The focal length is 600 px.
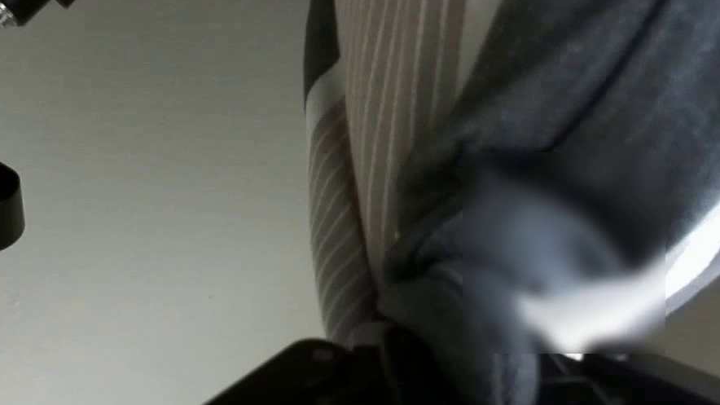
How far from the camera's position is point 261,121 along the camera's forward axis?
31.56 inches

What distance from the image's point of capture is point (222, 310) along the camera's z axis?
0.81 metres

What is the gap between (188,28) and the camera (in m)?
0.76

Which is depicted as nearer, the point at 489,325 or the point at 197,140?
the point at 489,325

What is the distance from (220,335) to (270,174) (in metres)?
0.23

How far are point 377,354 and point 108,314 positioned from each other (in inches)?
28.90

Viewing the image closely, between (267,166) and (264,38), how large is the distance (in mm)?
166

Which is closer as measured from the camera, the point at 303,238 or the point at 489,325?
the point at 489,325

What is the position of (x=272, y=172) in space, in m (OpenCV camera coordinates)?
(-0.120, -0.041, 0.810)

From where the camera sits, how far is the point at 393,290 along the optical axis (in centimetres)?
13.2

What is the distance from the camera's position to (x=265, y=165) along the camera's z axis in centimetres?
80.7

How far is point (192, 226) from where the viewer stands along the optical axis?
786 millimetres

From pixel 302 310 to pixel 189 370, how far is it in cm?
17.8

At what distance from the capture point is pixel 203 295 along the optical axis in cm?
80.0

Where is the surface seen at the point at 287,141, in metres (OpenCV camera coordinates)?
(-0.100, -0.082, 0.813)

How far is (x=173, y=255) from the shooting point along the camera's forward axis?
78.3 cm

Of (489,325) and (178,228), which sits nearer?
(489,325)
